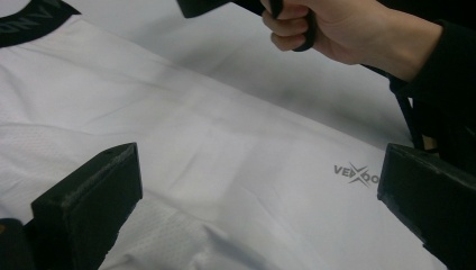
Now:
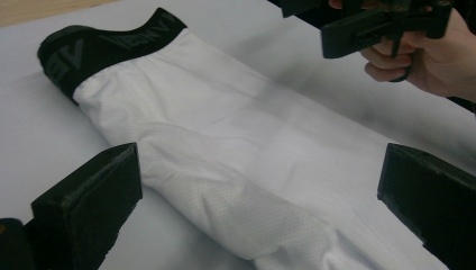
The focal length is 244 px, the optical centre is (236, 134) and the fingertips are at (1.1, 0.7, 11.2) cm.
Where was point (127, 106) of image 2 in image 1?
out of view
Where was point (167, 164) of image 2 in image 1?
[16, 171]
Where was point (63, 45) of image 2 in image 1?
out of view
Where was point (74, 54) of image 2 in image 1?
out of view
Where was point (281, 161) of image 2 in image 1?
[177, 153]
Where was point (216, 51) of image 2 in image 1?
[112, 37]
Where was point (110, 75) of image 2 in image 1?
out of view
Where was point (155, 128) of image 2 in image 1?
[8, 130]
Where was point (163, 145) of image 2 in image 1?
[13, 149]
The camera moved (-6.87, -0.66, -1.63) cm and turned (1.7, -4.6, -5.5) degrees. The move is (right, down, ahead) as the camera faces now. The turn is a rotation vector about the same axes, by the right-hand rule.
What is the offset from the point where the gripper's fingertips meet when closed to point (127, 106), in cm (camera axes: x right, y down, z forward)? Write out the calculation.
Same point in image 1: out of view, so can't triangulate
Estimated depth ≈ 17.5 cm
Right of the camera = (x − centre x) × depth ÷ focal length = (127 − 236) × 17.5 ÷ 244 = -7.8 cm
Down from the camera = (y − centre y) × depth ÷ focal length = (106 − 134) × 17.5 ÷ 244 = -2.0 cm
From the fingertips = (right, down, depth) − fingertips = (-7.8, -2.0, 17.5) − (1.1, 0.7, 11.2) = (-8.9, -2.7, 6.3) cm
Between the fingers? no
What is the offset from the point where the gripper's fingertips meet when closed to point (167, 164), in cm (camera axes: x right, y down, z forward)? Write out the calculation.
Same point in image 1: (16, 171)
Lens distortion: small
With the camera's turn undone = (16, 171) rotated by (-1.7, 4.6, 5.5) degrees = (46, 157)
Disparity in x = 46 − 167 = -121 px
Pixels from centre = 46 − 236 = -190 px
Depth = (focal length × move right − pixels from centre × move ahead) ÷ disparity = (244 × (-6.87) − (-190) × (-1.63)) ÷ (-121) = (-1676.28 − 309.7) ÷ (-121) = -1985.98 ÷ (-121) = 16.4 cm
Right of the camera = (x − centre x) × depth ÷ focal length = (167 − 236) × 16.4 ÷ 244 = -4.6 cm
Down from the camera = (y − centre y) × depth ÷ focal length = (164 − 134) × 16.4 ÷ 244 = 2.0 cm
From the fingertips = (right, down, depth) − fingertips = (-4.6, 2.0, 16.4) − (1.1, 0.7, 11.2) = (-5.7, 1.3, 5.2) cm
Between the fingers? no
